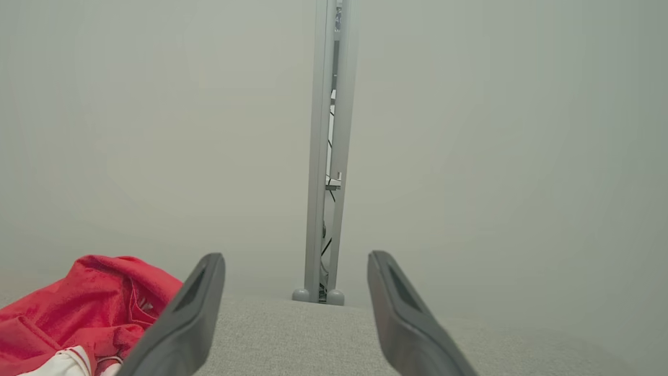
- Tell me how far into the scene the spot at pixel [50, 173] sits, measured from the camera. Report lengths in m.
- 0.708 m.
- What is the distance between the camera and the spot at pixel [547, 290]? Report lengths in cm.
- 76.3 cm.
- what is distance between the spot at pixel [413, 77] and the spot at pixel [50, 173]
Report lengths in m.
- 0.778 m.
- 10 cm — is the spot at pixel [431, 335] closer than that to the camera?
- Yes.
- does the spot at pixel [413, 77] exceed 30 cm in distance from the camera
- Yes.
